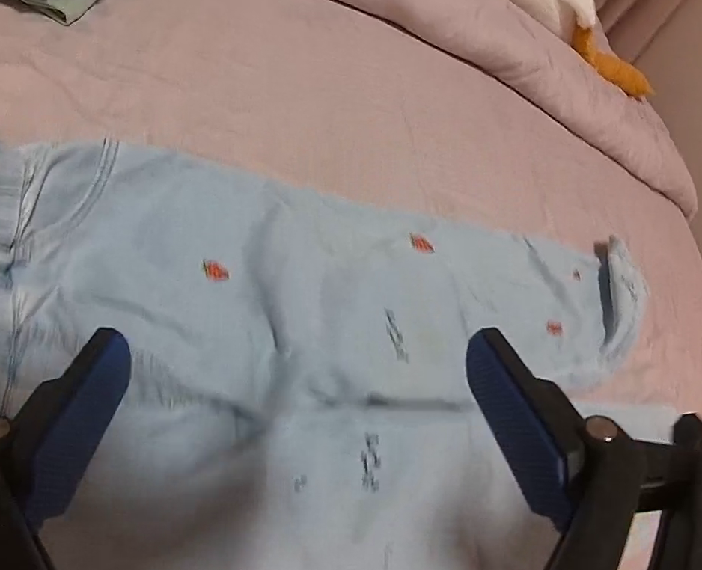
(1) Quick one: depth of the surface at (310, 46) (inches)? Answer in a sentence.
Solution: The distance from the camera to the surface at (310, 46) is 17.0 in.
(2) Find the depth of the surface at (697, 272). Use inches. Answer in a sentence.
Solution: The surface at (697, 272) is at a depth of 29.2 in.
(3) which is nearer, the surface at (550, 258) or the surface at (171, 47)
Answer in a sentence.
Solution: When the surface at (550, 258) and the surface at (171, 47) are compared by distance to the camera, the closer is the surface at (171, 47).
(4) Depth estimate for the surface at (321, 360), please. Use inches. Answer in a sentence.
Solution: Along the camera's viewing axis, the surface at (321, 360) is 9.3 in out.
